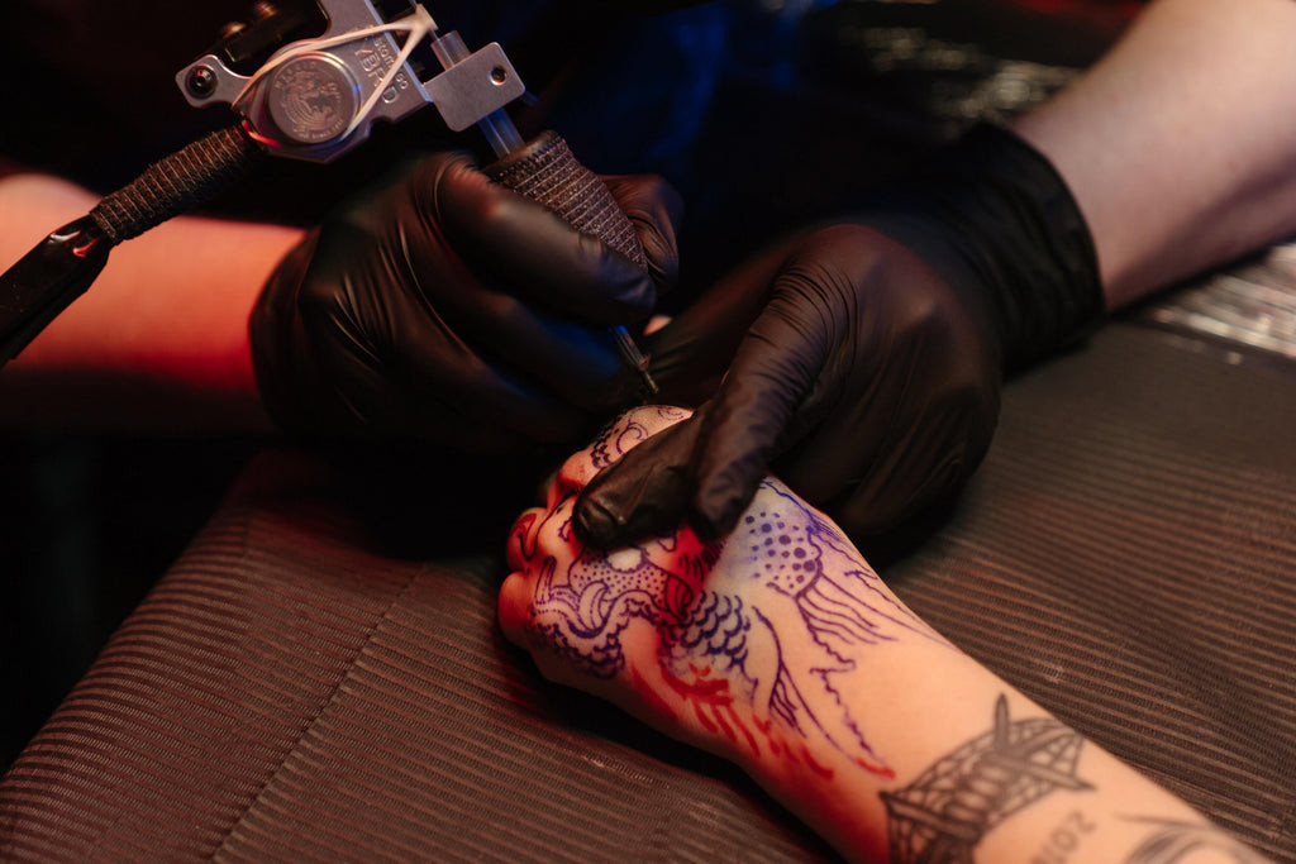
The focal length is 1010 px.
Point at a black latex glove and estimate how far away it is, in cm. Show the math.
Position in the image: (863, 353)
Endpoints: (587, 543), (1073, 205)
Apparent span = √((1073 − 587)² + (543 − 205)²) = 592 px
Physical span ≈ 20.4 cm
Depth = focal length × physical span / apparent span = 1010 × 20.4 / 592 = 34.8 cm
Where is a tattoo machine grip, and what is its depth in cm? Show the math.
Position in the image: (579, 209)
Endpoints: (534, 139), (656, 392)
Apparent span = √((656 − 534)² + (392 − 139)²) = 281 px
Physical span ≈ 8.7 cm
Depth = focal length × physical span / apparent span = 1010 × 8.7 / 281 = 31.3 cm
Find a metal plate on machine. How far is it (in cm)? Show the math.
Position in the image: (475, 87)
Endpoints: (437, 109), (511, 66)
Apparent span = √((511 − 437)² + (109 − 66)²) = 86 px
Physical span ≈ 2.5 cm
Depth = focal length × physical span / apparent span = 1010 × 2.5 / 86 = 29.4 cm
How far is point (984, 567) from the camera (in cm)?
35.9
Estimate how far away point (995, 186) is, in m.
0.421
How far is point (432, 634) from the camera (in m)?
0.343
